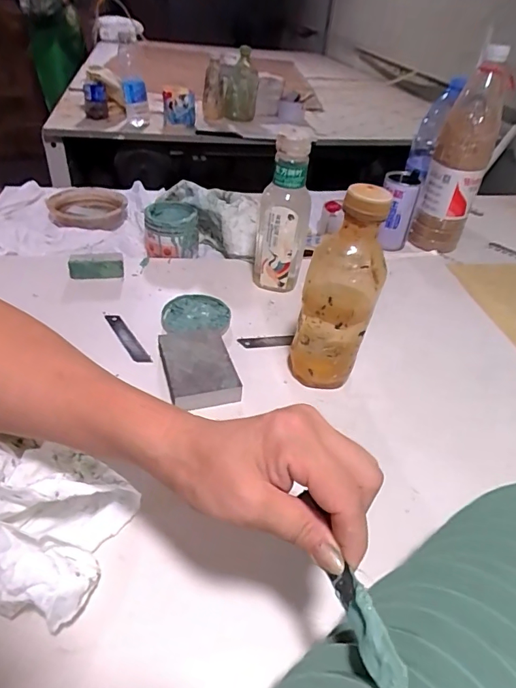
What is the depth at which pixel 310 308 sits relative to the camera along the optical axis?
0.426 meters

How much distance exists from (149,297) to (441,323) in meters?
0.386

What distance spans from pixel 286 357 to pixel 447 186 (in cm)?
43.6

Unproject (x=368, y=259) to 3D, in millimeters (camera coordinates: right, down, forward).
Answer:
(97, -75, 388)

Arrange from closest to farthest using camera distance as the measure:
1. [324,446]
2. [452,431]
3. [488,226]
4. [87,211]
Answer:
[324,446]
[452,431]
[87,211]
[488,226]

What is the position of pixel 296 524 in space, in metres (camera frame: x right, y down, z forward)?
(0.020, 0.091, 0.222)

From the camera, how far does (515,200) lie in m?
1.033

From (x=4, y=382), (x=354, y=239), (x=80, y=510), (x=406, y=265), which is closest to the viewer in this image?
(x=4, y=382)

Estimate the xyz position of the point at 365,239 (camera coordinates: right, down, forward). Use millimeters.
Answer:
(93, -91, 381)

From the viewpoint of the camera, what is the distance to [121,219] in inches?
30.51

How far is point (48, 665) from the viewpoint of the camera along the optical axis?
0.278 meters

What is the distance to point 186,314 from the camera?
1.797ft

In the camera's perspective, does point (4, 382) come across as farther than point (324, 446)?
Yes

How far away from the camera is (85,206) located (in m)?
0.790

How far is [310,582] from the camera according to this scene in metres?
0.319

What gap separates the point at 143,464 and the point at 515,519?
22.6 cm

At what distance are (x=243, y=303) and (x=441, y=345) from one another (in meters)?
0.258

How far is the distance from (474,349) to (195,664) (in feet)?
1.449

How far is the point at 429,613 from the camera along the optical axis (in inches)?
8.86

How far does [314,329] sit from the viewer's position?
42.7cm

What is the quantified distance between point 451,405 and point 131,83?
119.9 centimetres

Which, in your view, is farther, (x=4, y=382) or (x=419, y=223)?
(x=419, y=223)

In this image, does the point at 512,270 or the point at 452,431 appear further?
the point at 512,270
